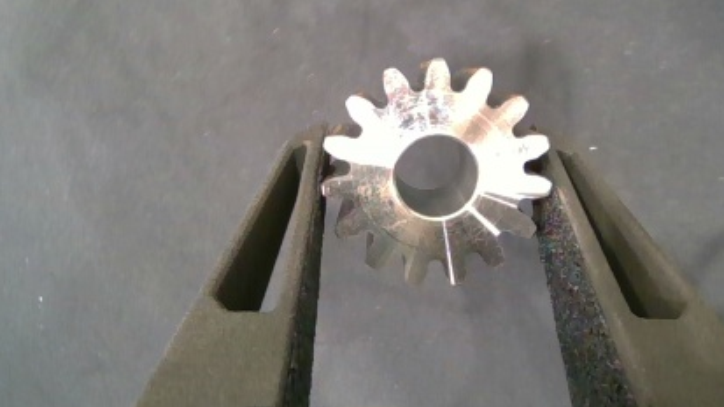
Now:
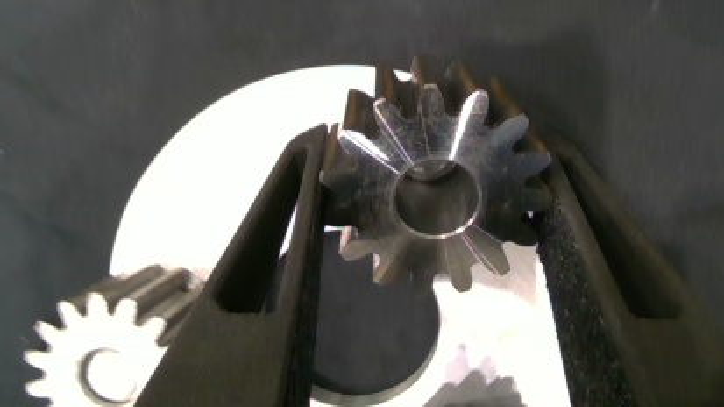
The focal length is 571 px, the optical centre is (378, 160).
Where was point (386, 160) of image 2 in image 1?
moved
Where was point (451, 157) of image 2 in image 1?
moved
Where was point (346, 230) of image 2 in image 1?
on the gripper
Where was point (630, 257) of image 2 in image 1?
on the gripper
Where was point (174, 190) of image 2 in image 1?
out of view
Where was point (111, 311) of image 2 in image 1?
out of view
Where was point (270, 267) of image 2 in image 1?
on the gripper
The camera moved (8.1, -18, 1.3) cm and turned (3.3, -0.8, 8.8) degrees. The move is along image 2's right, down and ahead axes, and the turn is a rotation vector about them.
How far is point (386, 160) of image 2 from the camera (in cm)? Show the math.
Same point in image 1: it moved, so can't triangulate
Depth by eye ≈ 10.2 cm
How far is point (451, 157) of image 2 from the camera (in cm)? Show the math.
Same point in image 1: it moved, so can't triangulate
Depth by eye ≈ 10.1 cm
